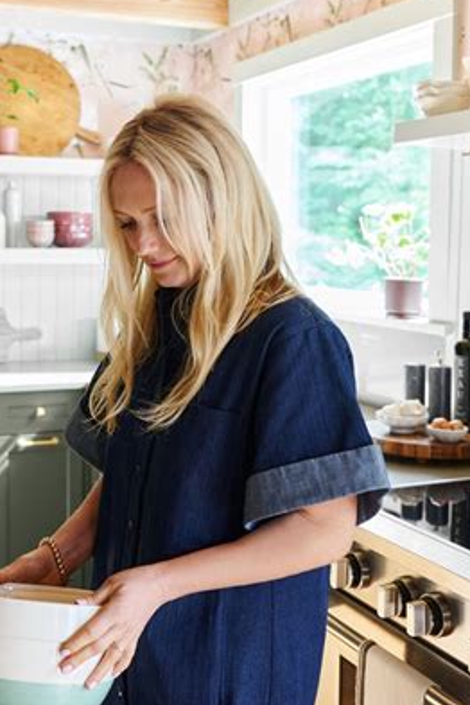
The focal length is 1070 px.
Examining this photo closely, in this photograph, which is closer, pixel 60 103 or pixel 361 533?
pixel 361 533

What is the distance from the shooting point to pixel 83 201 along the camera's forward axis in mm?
4527

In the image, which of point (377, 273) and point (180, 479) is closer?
point (180, 479)

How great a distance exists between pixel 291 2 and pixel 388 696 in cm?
277

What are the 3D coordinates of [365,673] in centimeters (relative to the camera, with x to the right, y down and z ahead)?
(23, 57, 190)

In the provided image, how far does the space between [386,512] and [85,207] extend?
2.81 meters

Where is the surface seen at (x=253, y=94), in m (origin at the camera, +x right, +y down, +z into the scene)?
(0.07, -1.02, 4.26)

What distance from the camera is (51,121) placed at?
4391 millimetres

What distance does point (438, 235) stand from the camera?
3.07 metres

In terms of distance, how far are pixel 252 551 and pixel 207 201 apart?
1.51 feet

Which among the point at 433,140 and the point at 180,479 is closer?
the point at 180,479

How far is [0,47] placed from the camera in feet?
14.2

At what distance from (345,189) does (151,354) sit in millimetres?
2343

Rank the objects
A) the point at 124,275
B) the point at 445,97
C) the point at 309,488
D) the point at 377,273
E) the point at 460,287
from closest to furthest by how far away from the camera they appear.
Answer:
the point at 309,488
the point at 124,275
the point at 445,97
the point at 460,287
the point at 377,273

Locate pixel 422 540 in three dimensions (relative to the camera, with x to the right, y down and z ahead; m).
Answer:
(0.33, 0.33, 1.88)

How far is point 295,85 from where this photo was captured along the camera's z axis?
407 centimetres

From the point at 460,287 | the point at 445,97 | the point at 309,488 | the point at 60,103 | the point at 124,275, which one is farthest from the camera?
the point at 60,103

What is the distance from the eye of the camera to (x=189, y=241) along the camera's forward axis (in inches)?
55.4

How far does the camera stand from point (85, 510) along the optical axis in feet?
5.51

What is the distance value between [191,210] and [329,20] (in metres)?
2.49

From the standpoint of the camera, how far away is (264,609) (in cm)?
142

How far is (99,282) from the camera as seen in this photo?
15.1 ft

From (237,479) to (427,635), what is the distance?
569 mm
